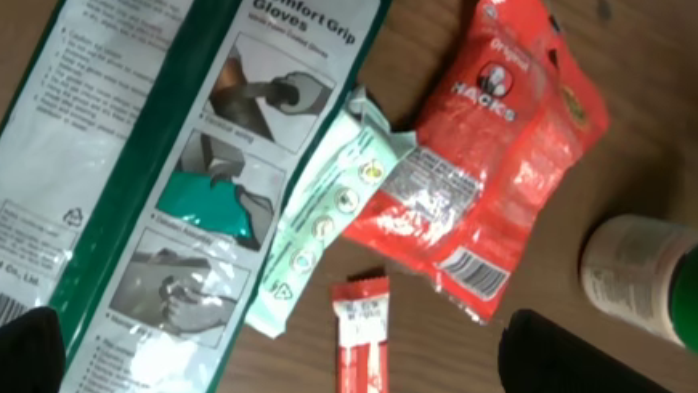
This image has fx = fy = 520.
> Which ways, and how much each, should the gripper shift so its fingertips land on the green glove pack located at x=219, y=16 in inches? Roughly is fine. Number only. Count left and up and forward as positive.
(1, 1, 6)
> How far in front of the end effector tip, along its axis, is the green-lidded jar located at x=693, y=283 in inches? Roughly is fine. Number only.
6
> Robot self-check: advance 3 in in gripper direction; still short of the red snack bag located at x=515, y=119? Reply YES or NO.
YES
> hmm, the red snack bag located at x=515, y=119... left of my hand or right?
right
> Determine whether the green-lidded jar located at x=693, y=283 is positioned to the right of the gripper in the frame. Reply YES or NO.
YES
